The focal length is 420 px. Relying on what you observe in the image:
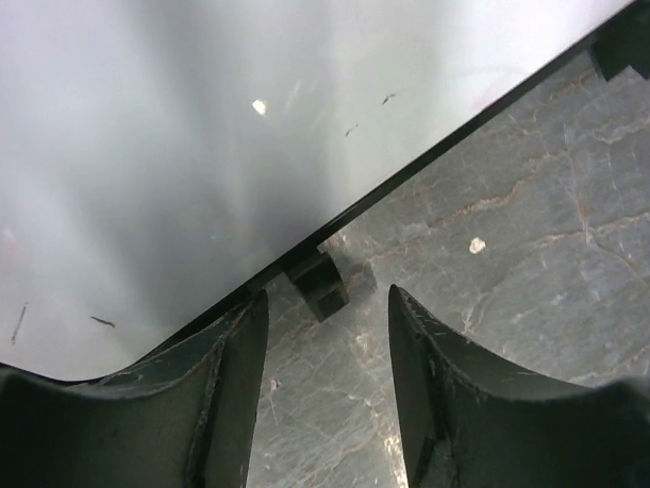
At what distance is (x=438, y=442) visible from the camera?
7.8 cm

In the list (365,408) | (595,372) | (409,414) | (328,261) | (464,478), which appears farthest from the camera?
(595,372)

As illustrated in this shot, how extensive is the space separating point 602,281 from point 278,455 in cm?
16.4

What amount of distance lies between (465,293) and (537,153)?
65mm

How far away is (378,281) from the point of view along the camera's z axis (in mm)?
162

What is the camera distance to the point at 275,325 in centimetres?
15.5

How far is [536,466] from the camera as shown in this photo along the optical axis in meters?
0.045

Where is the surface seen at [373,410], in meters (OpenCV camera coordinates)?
(0.020, 0.069, 0.171)

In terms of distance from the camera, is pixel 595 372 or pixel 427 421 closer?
pixel 427 421

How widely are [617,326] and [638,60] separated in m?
0.120

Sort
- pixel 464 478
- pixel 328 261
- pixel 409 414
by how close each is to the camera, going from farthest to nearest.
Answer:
pixel 328 261, pixel 409 414, pixel 464 478

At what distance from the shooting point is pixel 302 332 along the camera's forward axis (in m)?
0.158

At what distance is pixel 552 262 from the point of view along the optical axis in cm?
18.1

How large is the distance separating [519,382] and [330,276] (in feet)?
0.296

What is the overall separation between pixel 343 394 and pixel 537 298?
0.314 feet

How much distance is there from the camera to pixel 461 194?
16.5 centimetres

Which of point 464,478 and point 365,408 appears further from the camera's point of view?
point 365,408

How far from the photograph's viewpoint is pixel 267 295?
14.9 centimetres

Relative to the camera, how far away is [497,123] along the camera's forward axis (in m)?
0.163

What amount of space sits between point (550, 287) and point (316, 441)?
12.1 centimetres

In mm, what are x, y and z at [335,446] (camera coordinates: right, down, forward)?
(4, 83, 170)

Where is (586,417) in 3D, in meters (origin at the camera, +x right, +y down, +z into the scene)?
(0.024, 0.016, 0.037)

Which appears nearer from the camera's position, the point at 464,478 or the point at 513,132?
the point at 464,478
